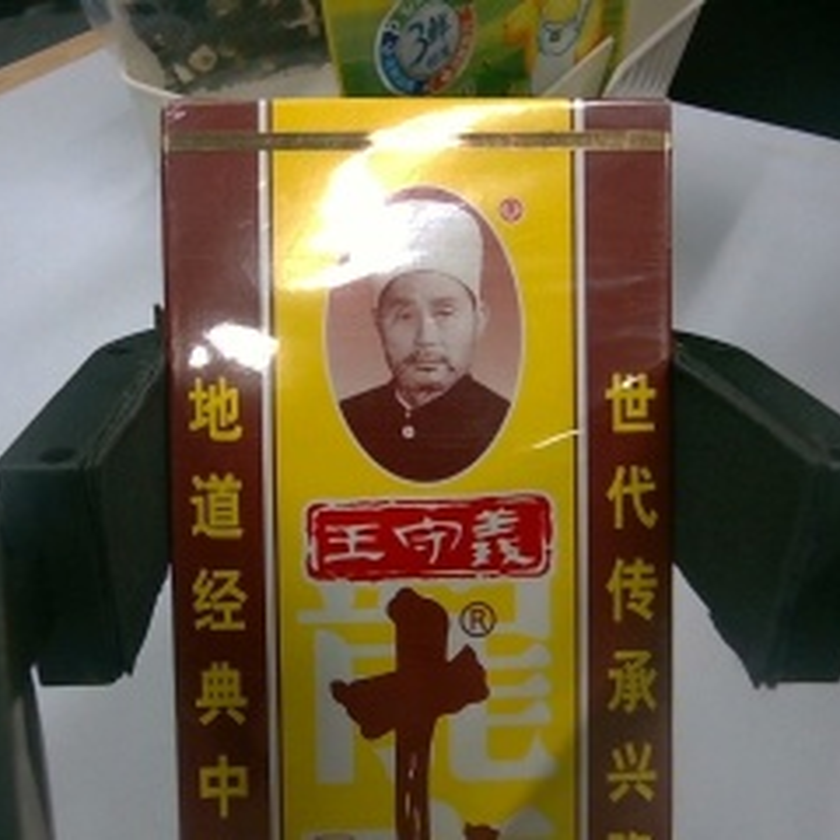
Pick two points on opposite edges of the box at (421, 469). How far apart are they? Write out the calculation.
Real size: about 6.0 cm
Endpoints: (174, 471), (671, 467)
Apparent size = sqrt((671 - 174)^2 + (471 - 467)^2) = 497 px
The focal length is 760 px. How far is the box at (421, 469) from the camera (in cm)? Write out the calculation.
Distance = focal length * real size / apparent size = 760 * 6.0 / 497 = 9.2 cm
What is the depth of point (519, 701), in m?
0.091
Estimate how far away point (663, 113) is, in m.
0.092
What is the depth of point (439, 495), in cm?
9.1
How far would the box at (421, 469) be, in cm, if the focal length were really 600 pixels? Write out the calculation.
Distance = focal length * real size / apparent size = 600 * 6.0 / 497 = 7.2 cm
